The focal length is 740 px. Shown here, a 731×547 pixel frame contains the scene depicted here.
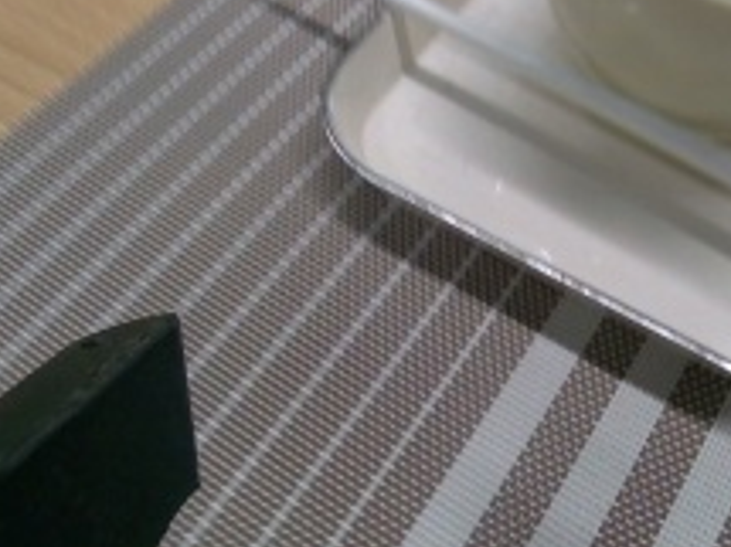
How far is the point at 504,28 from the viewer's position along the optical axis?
219 millimetres

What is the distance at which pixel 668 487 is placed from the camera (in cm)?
15.4

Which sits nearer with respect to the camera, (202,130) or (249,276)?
(249,276)

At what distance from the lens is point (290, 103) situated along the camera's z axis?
21.7 centimetres

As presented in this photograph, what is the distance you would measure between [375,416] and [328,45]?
11.6 centimetres

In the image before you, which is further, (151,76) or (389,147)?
(151,76)

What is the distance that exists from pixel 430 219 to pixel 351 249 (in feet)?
0.08

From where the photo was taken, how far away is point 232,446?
169 mm

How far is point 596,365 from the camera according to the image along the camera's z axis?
0.17 metres

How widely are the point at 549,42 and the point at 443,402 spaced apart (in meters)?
0.11

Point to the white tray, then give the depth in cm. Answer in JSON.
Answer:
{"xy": [569, 215], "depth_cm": 18.7}

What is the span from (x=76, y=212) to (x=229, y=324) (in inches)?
2.14

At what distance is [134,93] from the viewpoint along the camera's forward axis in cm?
22.3

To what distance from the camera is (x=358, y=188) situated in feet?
0.66

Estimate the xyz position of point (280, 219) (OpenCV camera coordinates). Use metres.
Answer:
(-0.021, -0.014, 0.198)

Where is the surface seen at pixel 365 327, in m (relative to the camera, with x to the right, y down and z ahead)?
(0.001, 0.013, 0.180)

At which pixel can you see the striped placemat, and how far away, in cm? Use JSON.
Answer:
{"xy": [467, 541], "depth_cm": 15.4}

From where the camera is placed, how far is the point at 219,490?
6.48 inches

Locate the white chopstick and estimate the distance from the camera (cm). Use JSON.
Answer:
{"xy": [671, 140], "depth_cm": 17.5}
